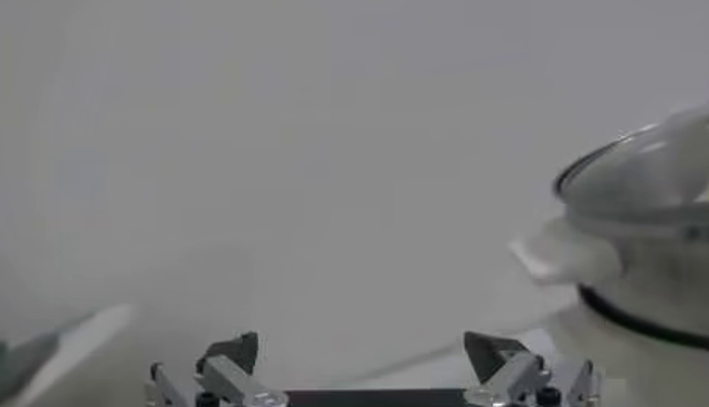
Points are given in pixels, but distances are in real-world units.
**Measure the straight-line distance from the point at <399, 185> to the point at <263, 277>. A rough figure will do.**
21 centimeters

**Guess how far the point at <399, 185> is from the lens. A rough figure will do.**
64 centimeters

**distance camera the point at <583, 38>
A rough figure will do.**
60 centimeters

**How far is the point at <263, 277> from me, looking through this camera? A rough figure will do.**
67 centimeters

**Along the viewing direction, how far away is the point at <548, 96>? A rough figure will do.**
61 centimeters

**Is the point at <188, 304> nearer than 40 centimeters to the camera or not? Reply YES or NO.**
NO

